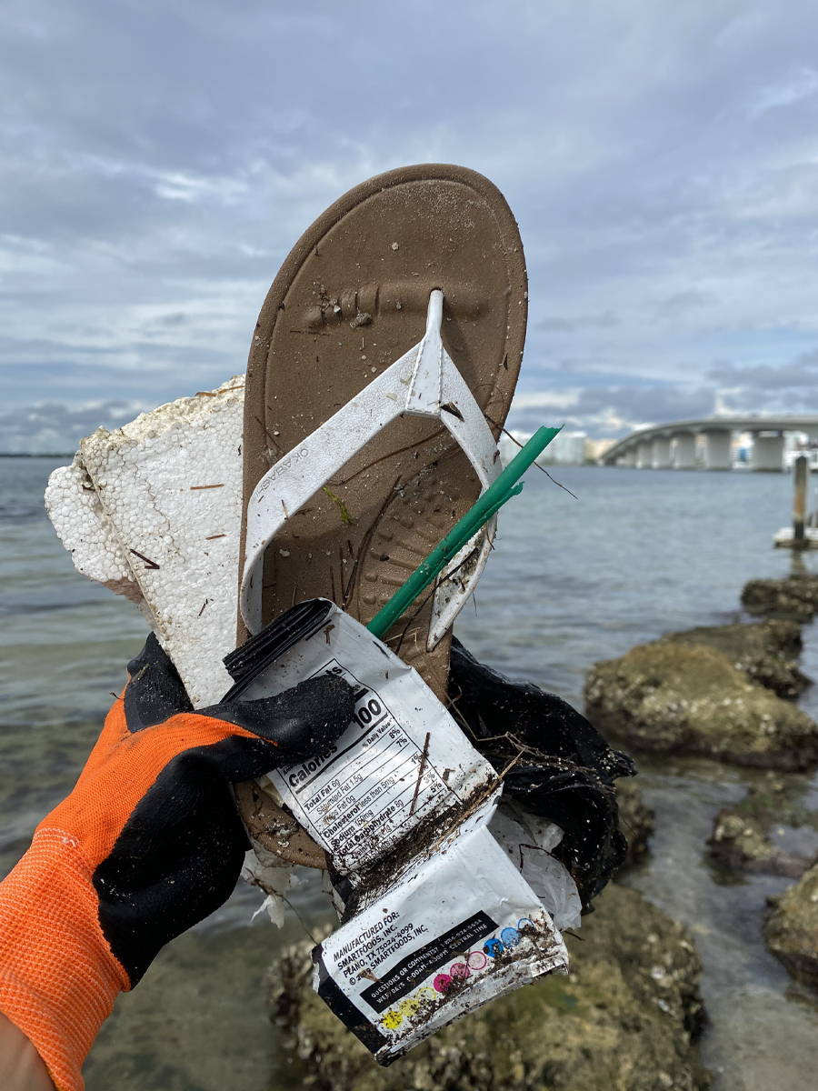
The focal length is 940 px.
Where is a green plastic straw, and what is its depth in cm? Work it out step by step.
Location: (463, 530)
Edges: (373, 631), (554, 427)
Size in the image = sqrt((554 - 373)**2 + (631 - 427)**2) = 273 px
Physical size ~ 9.4 cm
Distance from the camera = focal length * physical size / size in the image = 940 * 9.4 / 273 = 32.4 cm
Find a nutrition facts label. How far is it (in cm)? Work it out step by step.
Location: (364, 782)
Edges: (342, 865), (381, 697)
Size in the image = sqrt((381 - 342)**2 + (865 - 697)**2) = 172 px
Physical size ~ 5.6 cm
Distance from the camera = focal length * physical size / size in the image = 940 * 5.6 / 172 = 30.6 cm
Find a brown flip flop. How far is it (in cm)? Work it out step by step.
Location: (343, 387)
Edges: (288, 856), (430, 164)
Size in the image = sqrt((430 - 288)**2 + (856 - 164)**2) = 706 px
Physical size ~ 26.5 cm
Distance from the camera = focal length * physical size / size in the image = 940 * 26.5 / 706 = 35.3 cm
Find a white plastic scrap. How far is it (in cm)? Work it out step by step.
Location: (164, 523)
Edges: (148, 415), (197, 705)
Size in the image = sqrt((197 - 148)**2 + (705 - 415)**2) = 294 px
Physical size ~ 11.5 cm
Distance from the camera = focal length * physical size / size in the image = 940 * 11.5 / 294 = 36.8 cm
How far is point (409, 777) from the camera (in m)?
0.301
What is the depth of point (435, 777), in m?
0.301
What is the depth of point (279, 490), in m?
0.331
